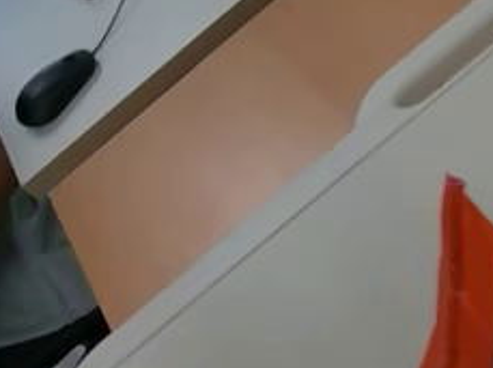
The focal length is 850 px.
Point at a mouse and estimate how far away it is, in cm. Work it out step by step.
Location: (59, 82)
Opposite edges: (20, 121), (88, 53)
Size in the image = √((88 - 20)² + (121 - 53)²) = 96 px
Physical size ≈ 10.2 cm
Distance from the camera = focal length × physical size / size in the image = 850 × 10.2 / 96 = 90.3 cm
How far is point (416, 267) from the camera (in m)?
0.314
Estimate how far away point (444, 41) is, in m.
0.381
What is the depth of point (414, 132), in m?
0.347
